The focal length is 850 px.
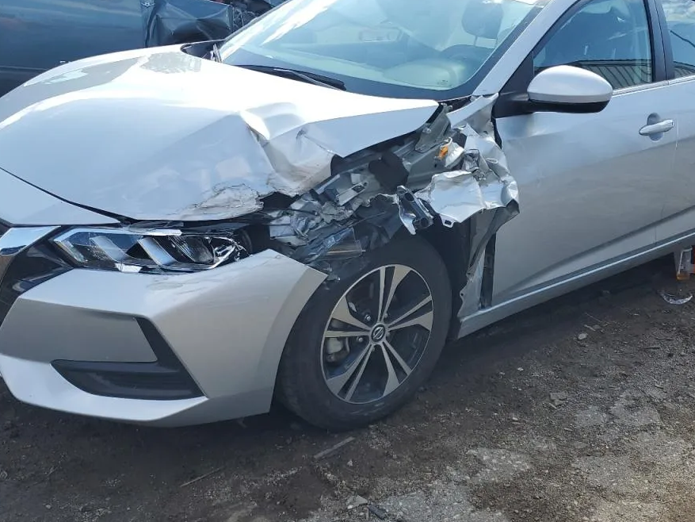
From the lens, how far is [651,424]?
3.36 m

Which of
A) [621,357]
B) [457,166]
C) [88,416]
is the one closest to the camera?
[88,416]

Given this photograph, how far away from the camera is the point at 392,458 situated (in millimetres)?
2990

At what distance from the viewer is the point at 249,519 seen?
2662mm

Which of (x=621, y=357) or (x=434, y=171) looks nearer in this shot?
(x=434, y=171)

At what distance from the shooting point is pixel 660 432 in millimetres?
3303

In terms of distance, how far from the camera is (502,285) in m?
3.41

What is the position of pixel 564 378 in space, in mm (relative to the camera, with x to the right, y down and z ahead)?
(942, 507, 3676)

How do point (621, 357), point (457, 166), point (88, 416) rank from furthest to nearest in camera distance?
1. point (621, 357)
2. point (457, 166)
3. point (88, 416)

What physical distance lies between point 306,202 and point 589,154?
1.45m

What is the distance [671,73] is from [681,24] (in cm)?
35

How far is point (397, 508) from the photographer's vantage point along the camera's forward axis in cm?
274

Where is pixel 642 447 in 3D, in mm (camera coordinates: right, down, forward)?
(1113, 701, 3195)

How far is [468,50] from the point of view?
3.40 m

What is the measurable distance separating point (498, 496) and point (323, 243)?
1.02 meters

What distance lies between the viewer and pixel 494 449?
10.2 feet

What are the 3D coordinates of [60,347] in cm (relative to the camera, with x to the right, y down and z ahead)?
(-84, 25, 255)

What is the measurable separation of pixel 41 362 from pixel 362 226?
1.06 m

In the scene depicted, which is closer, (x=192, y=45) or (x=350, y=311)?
(x=350, y=311)

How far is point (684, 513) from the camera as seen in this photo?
111 inches

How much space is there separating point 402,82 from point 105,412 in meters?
1.66

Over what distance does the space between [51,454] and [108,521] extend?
1.36 feet

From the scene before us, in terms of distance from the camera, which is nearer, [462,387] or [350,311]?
[350,311]
